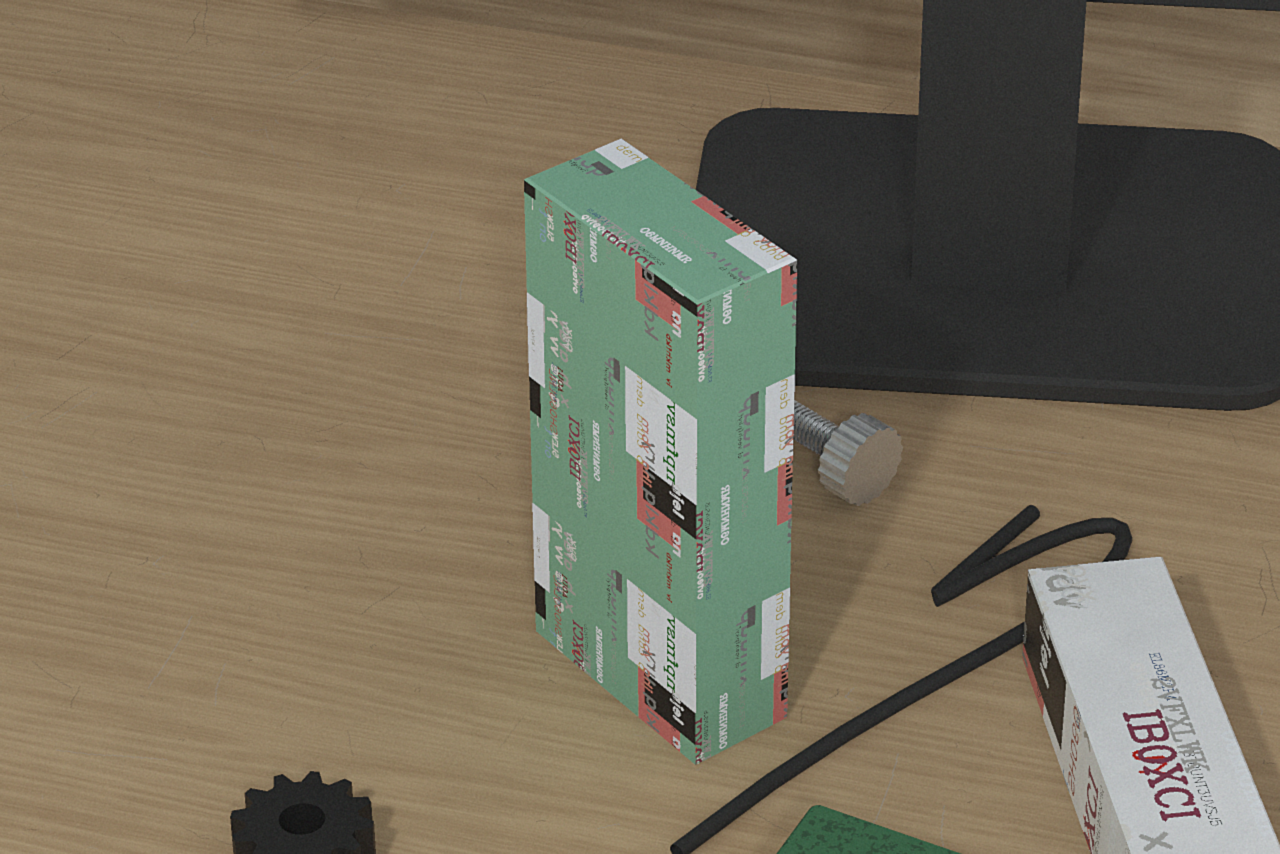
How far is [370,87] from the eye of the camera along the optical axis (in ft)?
5.051

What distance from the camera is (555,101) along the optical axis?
1531 mm

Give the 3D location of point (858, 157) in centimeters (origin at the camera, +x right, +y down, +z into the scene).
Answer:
(8.2, -10.1, 147.8)

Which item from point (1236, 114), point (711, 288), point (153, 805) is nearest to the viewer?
point (711, 288)

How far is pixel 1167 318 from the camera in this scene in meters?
1.393

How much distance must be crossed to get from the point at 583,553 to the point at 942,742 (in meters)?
0.126

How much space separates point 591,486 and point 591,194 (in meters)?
0.097

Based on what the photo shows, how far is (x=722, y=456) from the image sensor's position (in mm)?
1154

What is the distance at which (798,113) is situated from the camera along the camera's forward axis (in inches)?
59.20

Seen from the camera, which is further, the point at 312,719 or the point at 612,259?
the point at 312,719

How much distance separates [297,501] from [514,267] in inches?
6.12

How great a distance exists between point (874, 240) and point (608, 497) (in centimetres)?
26.9

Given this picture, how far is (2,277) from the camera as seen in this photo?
4.708ft

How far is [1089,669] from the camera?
3.924 feet

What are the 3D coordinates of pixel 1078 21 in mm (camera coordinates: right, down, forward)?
(148, -137, 1341)

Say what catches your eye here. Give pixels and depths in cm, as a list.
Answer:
- bolt (850, 453): 130.7 cm

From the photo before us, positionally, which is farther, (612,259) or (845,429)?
(845,429)

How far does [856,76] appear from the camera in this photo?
1716mm
